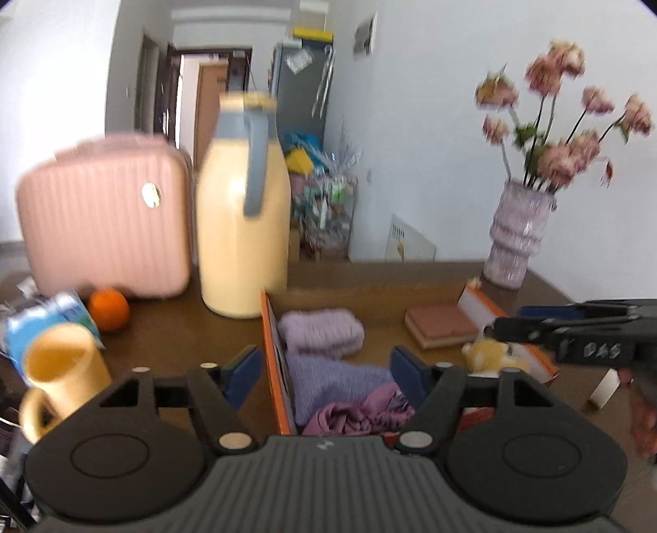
Input: Tell me the distance between the pink sponge at (441, 325) and the orange-edged cardboard box at (271, 362). (Unit: centimeters) Say it as you would aloud.
Output: Twenty-six centimetres
Input: Tell me the distance between the surface at (199, 115) and the yellow jug at (242, 234). (Unit: centimeters) Say it as you would aloud.
Output: Four hundred sixty-six centimetres
Input: Tell me the distance between the yellow plush toy at (488, 354) and the brown table at (172, 342). (Unit: centimeters) Say it as you would aloud.
Output: Forty-two centimetres
Input: Tell me the distance between the crumpled purple cloth at (358, 416) and the pink case at (104, 218). (Unit: centimeters) Say it as you would aloud.
Output: Forty-one centimetres
Input: Tell me the distance between the flat lilac cloth at (329, 383) and the surface at (269, 382). (Unit: centimeters) Say it as you would aloud.
Output: Eight centimetres
Input: Tell me the distance between the surface at (112, 117) and the rolled lilac towel at (321, 331). (Unit: centimeters) Say it as you would aloud.
Output: Two hundred seventy-six centimetres
